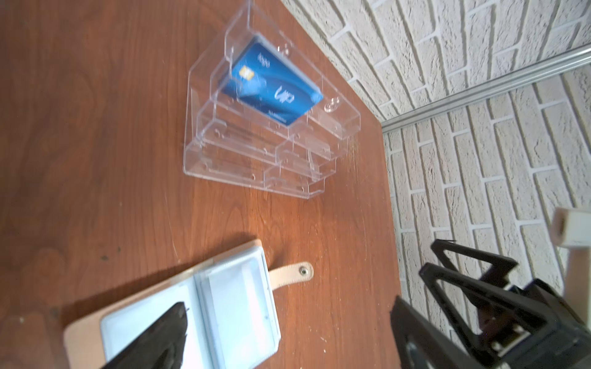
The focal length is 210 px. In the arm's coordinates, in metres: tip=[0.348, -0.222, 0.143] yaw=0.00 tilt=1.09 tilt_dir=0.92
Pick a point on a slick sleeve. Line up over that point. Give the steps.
Slick sleeve: pixel (237, 306)
Going straight down, the gripper lands at: (182, 288)
Offset right in the image: about 0.048 m
Offset up in the image: about -0.018 m
Image right, in the arm's axes = (cos(yaw), sin(yaw)) = (cos(0.00), sin(0.00)) = (1.000, 0.000)
Image up, in the arm's axes = (-sin(yaw), cos(yaw)) = (0.000, 1.000)
Move = offset right * image right + offset up * image up = 0.048 * (1.000, 0.000) + (-0.018) * (0.000, 1.000) = (0.048, -0.018) m
New position = tip + move = (0.348, -0.222) + (0.048, -0.018) = (0.396, -0.240) m
Distance to move = sqrt(0.048^2 + (-0.018)^2) = 0.051 m
Lined up before moving (within 0.02 m)? 0.051 >= 0.02, so no
